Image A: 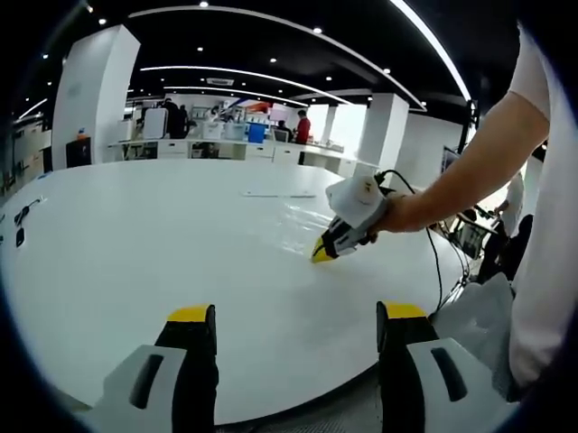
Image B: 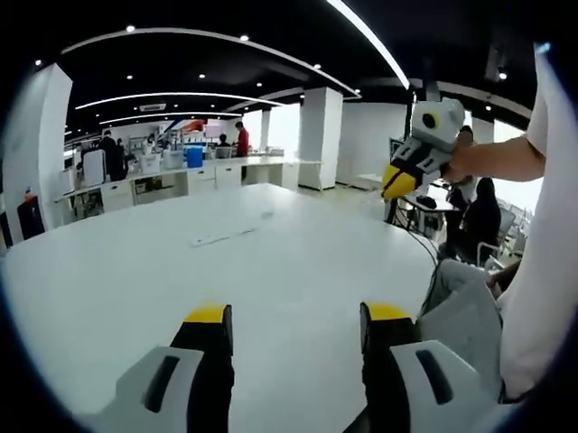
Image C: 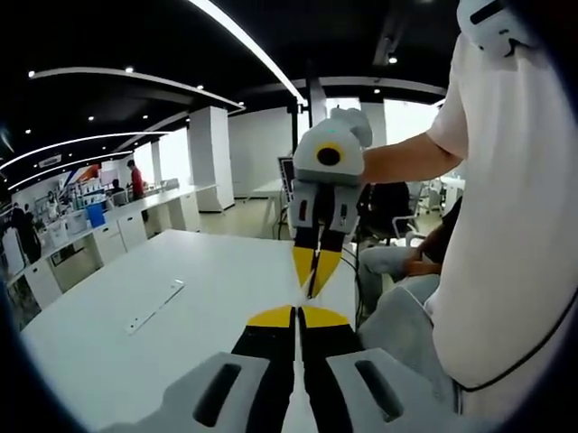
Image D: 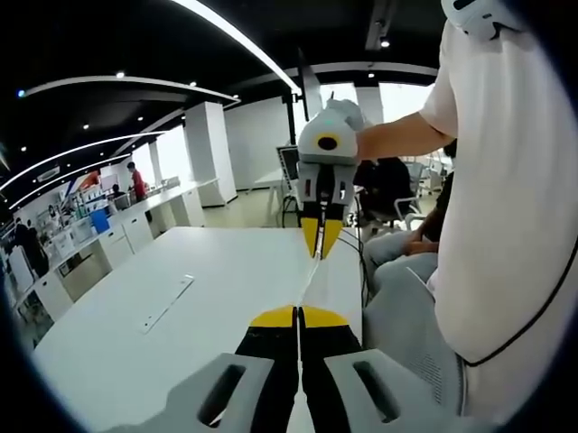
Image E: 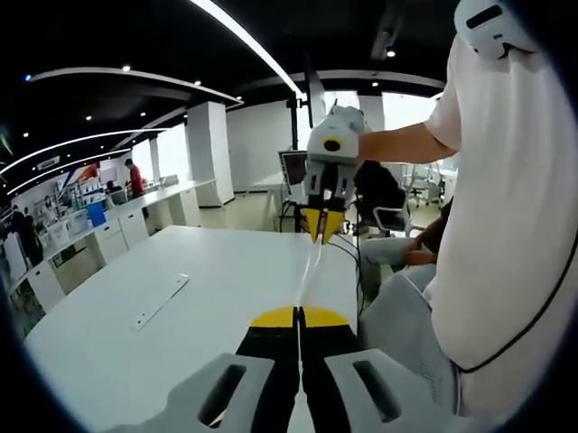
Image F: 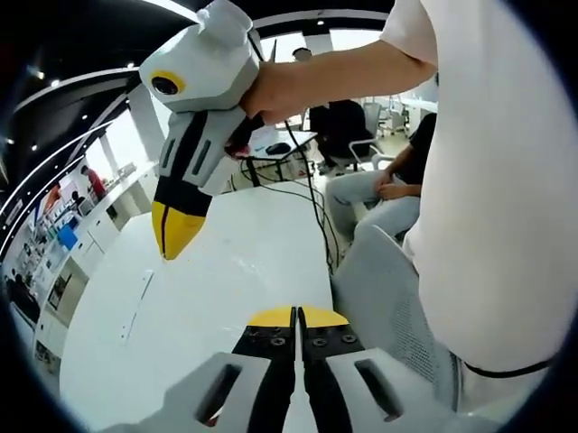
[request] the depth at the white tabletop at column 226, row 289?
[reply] 17.1 inches.
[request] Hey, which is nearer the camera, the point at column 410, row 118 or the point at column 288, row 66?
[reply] The point at column 288, row 66.
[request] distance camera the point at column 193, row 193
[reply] 5.0 inches.
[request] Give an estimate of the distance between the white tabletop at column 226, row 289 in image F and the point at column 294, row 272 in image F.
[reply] 7.0 inches.
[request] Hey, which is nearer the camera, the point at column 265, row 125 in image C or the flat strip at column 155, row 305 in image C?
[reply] The flat strip at column 155, row 305 in image C.
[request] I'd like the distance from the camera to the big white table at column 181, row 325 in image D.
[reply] 16.3 inches.
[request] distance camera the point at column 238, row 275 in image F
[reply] 18.2 inches.
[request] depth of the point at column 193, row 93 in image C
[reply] 116.7 inches.
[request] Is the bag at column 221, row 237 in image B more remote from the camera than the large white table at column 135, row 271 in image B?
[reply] Yes.
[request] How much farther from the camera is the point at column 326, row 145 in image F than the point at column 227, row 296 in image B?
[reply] 60.2 inches.
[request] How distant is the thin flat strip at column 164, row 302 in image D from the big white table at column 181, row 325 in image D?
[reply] 5.8 inches.
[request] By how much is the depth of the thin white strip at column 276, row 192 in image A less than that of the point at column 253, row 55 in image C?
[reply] 56.1 inches.
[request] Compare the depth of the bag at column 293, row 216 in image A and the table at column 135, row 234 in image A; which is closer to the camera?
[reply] The table.
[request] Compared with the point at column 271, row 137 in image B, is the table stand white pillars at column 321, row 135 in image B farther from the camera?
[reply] No.
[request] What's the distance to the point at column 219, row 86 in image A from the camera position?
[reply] 206.5 inches.
